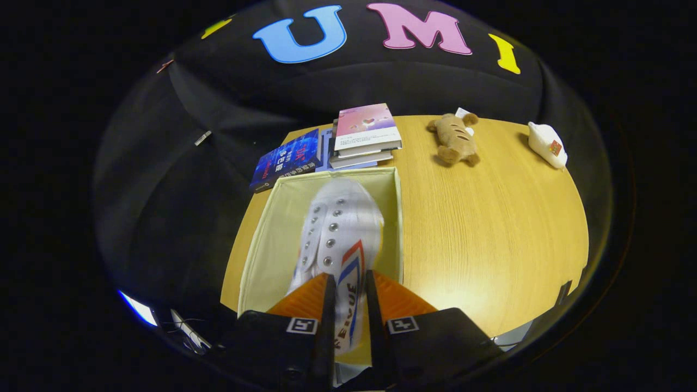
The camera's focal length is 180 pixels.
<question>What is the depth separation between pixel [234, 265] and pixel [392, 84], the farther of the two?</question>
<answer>11.6 cm</answer>
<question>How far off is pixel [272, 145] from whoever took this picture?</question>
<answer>84.2 cm</answer>
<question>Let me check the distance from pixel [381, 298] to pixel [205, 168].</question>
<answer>100.7 cm</answer>
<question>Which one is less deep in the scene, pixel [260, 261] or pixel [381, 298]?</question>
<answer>pixel [381, 298]</answer>
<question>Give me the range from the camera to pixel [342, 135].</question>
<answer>43.5 cm</answer>
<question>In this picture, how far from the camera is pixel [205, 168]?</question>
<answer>67.1 cm</answer>
